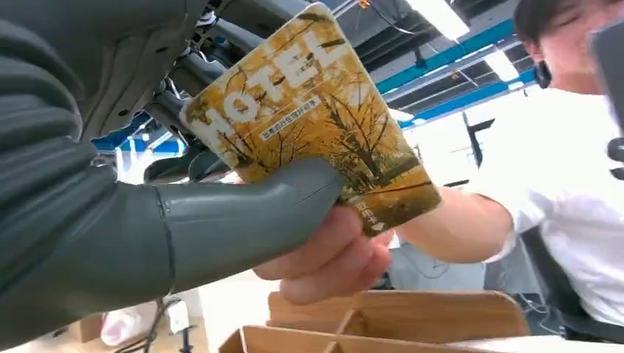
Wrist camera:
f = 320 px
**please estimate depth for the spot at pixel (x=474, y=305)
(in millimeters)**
Around 151 millimeters.

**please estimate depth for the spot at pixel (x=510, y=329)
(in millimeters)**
Around 142 millimeters.

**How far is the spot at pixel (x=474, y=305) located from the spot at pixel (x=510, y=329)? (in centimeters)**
Estimated: 1.7 centimeters.

